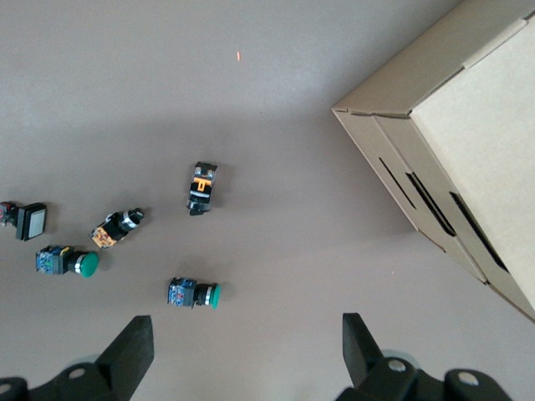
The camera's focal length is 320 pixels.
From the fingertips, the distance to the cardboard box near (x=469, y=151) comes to 18.9 centimetres.
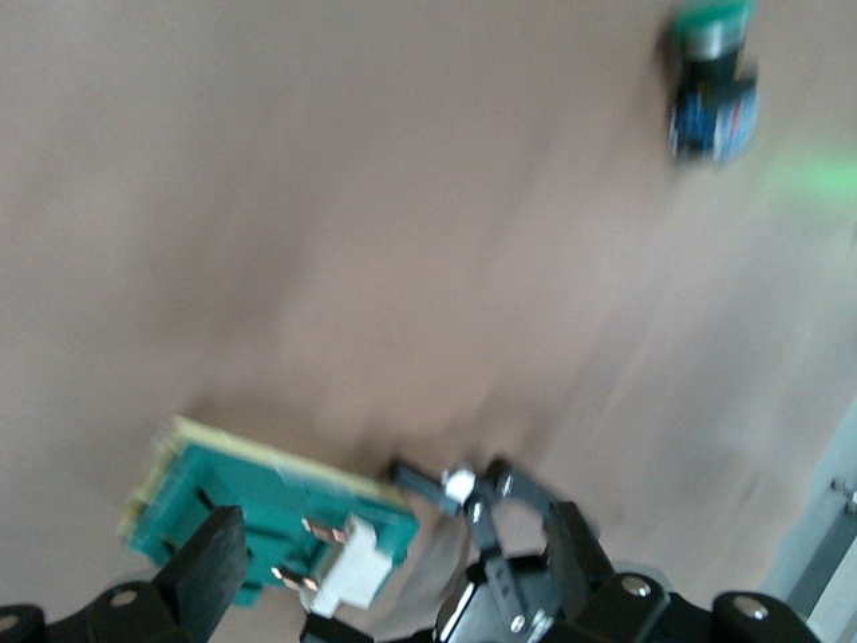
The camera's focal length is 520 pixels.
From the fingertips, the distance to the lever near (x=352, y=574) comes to 7.9 centimetres.
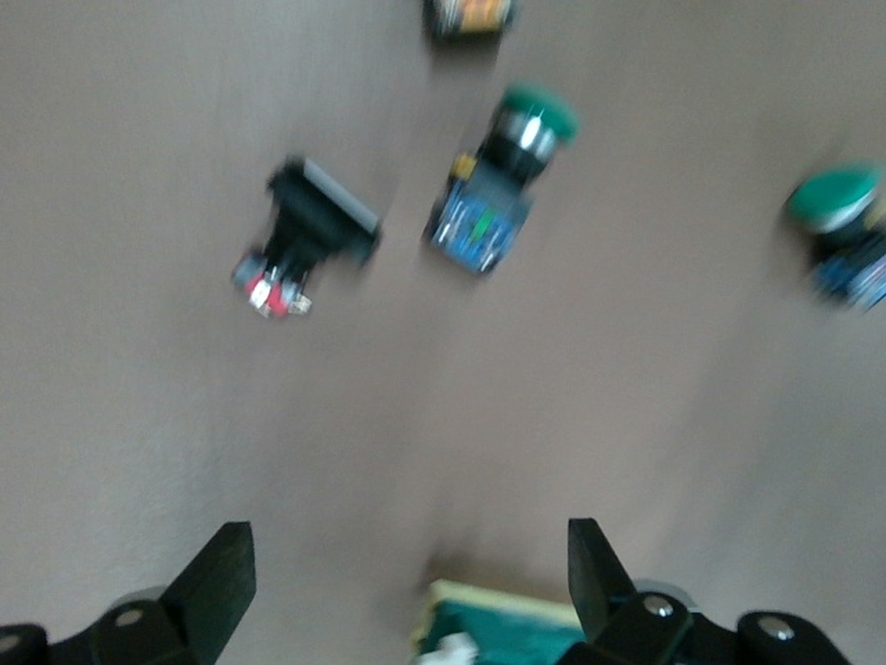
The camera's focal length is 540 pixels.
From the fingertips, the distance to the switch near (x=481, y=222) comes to 12.9 centimetres.
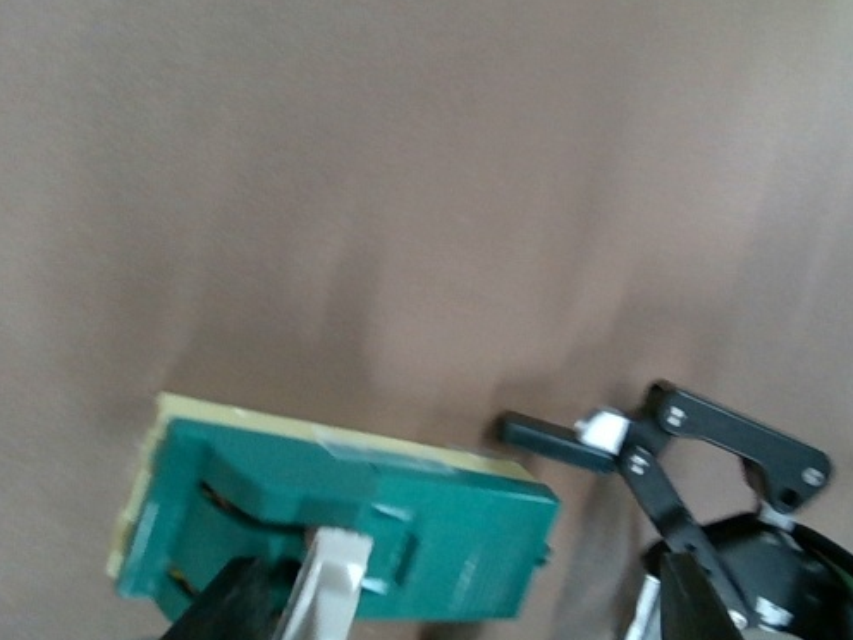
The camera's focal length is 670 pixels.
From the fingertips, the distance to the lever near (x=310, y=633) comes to 4.2 centimetres.
